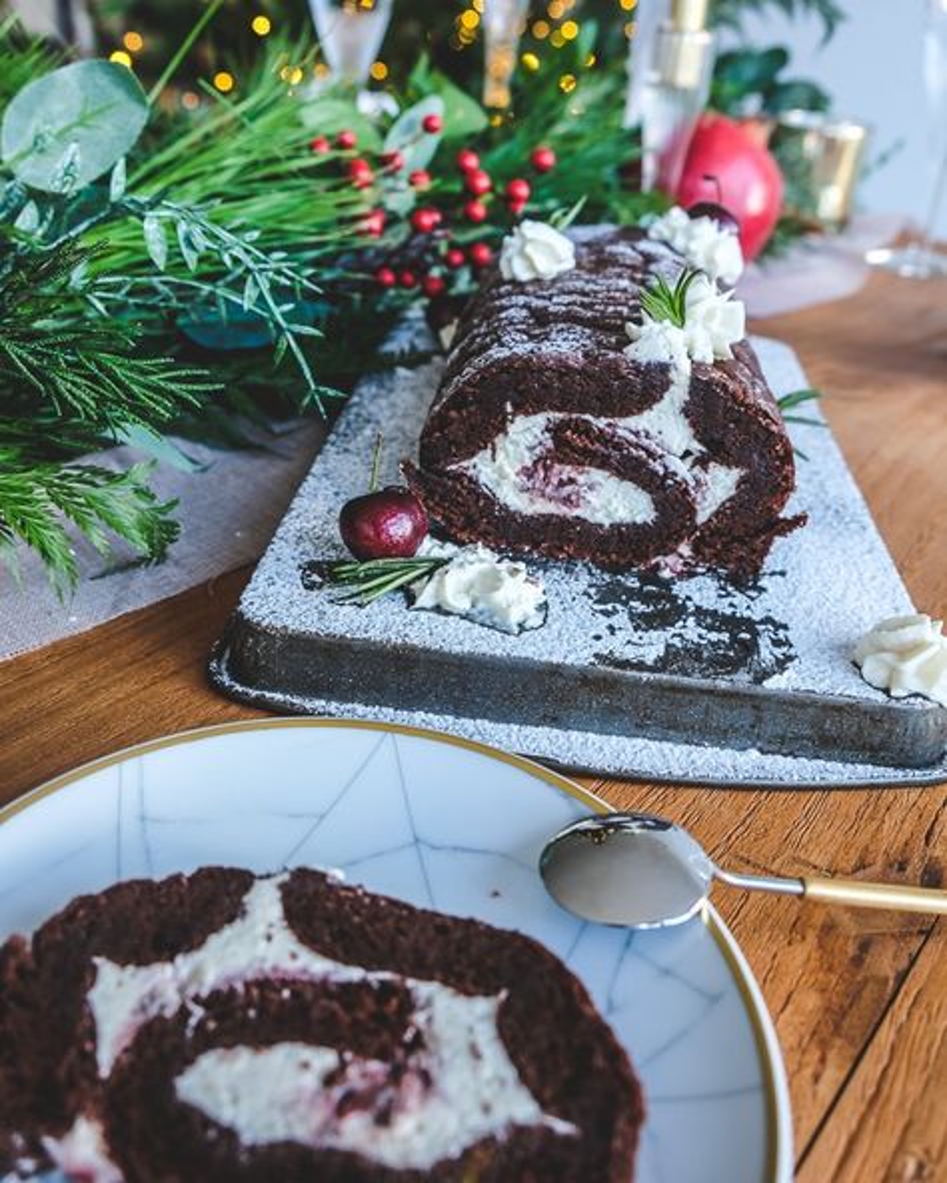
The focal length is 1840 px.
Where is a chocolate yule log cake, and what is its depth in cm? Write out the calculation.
Position in the image: (610, 406)
Opposite edges: (458, 326), (798, 518)
Size in pixels = sqrt((798 - 458)^2 + (518 - 326)^2) = 390 px
Real size: about 11.7 cm
Distance = focal length * real size / size in pixels = 1840 * 11.7 / 390 = 55.2 cm
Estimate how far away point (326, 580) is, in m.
0.520
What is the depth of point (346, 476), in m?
0.579
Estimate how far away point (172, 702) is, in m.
0.498
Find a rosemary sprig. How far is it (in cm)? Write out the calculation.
Position in the image: (376, 576)
Opposite edges: (326, 582), (448, 560)
Size in pixels = sqrt((448 - 326)^2 + (582 - 560)^2) = 124 px
Real size: about 3.5 cm
Distance = focal length * real size / size in pixels = 1840 * 3.5 / 124 = 51.9 cm
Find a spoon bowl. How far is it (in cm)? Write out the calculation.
Position in the image: (628, 870)
Opposite edges: (540, 862), (712, 880)
Size in pixels = sqrt((712 - 540)^2 + (880 - 862)^2) = 173 px
Real size: about 4.0 cm
Distance = focal length * real size / size in pixels = 1840 * 4.0 / 173 = 42.5 cm
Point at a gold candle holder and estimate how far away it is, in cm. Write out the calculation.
Position in the image: (820, 164)
Opposite edges: (810, 112), (832, 228)
Size in pixels = sqrt((832 - 810)^2 + (228 - 112)^2) = 118 px
Real size: about 6.0 cm
Distance = focal length * real size / size in pixels = 1840 * 6.0 / 118 = 93.6 cm
